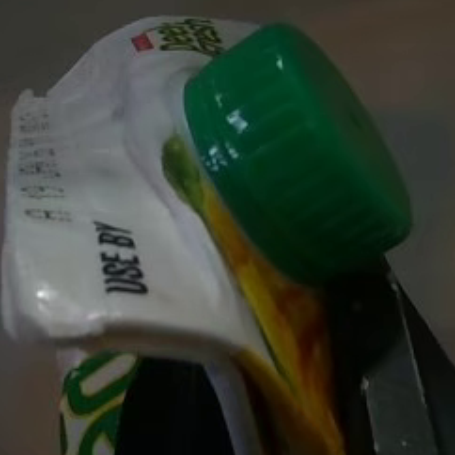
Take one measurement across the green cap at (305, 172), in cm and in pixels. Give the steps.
Physical span ≈ 2.4 cm
Edge pixels: (227, 51), (364, 264)
Span in the image = sqrt((364 - 227)^2 + (264 - 51)^2) = 253 px
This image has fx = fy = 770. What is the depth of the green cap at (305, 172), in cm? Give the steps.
Depth = focal length * physical span / span in the image = 770 * 2.4 / 253 = 7.3 cm
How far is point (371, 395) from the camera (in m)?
0.065
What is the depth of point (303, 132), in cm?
6.7
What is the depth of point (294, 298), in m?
0.071
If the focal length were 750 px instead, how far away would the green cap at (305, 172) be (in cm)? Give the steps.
Depth = focal length * physical span / span in the image = 750 * 2.4 / 253 = 7.1 cm
